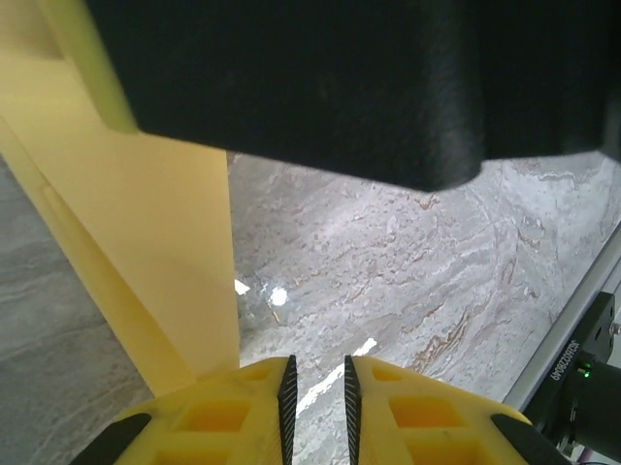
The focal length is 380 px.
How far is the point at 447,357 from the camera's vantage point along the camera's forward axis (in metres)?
0.177

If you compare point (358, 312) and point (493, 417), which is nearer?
point (493, 417)

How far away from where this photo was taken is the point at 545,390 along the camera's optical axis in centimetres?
26.2

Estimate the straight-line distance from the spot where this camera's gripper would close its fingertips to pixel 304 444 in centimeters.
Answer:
4.7

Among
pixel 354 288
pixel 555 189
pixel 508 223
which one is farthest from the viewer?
pixel 555 189

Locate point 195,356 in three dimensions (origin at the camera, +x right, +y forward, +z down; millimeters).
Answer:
(-29, 92, 30)

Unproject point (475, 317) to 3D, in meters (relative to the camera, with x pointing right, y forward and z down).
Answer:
(0.080, 0.189, 0.042)

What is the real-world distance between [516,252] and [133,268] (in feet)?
0.652

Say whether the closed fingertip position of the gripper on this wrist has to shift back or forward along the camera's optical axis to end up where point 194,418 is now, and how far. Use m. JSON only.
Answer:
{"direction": "back", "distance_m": 0.028}

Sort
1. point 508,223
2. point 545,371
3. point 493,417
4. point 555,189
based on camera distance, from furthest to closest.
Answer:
1. point 545,371
2. point 555,189
3. point 508,223
4. point 493,417

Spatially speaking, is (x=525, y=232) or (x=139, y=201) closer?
(x=139, y=201)

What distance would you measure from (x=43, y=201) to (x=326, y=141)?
6.3cm

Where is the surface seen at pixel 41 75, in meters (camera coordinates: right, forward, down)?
(-0.050, 0.068, -0.029)

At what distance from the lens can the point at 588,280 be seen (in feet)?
1.021

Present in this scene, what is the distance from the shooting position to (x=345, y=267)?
12.5cm

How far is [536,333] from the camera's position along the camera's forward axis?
0.809 feet

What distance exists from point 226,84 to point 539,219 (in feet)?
0.779

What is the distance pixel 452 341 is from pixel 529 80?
164 mm

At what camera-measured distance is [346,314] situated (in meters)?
0.129

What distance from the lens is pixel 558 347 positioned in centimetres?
28.1

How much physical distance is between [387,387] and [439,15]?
0.205 ft

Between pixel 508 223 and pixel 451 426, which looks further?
pixel 508 223

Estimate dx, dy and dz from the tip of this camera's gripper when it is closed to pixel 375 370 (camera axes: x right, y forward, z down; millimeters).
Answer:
(11, -14, -6)

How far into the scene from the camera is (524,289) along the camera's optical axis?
0.225 metres

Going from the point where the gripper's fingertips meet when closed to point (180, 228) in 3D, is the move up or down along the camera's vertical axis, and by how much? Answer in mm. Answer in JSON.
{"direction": "up", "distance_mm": 36}

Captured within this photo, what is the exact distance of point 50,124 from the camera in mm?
70
